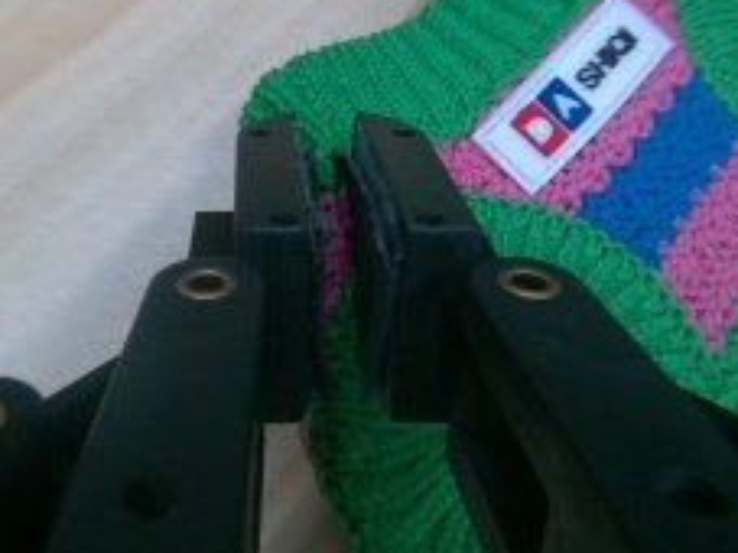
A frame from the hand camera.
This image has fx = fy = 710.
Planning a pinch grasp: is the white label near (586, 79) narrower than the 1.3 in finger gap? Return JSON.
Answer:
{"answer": true}
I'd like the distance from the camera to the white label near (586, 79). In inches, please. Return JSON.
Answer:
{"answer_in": 4.6}
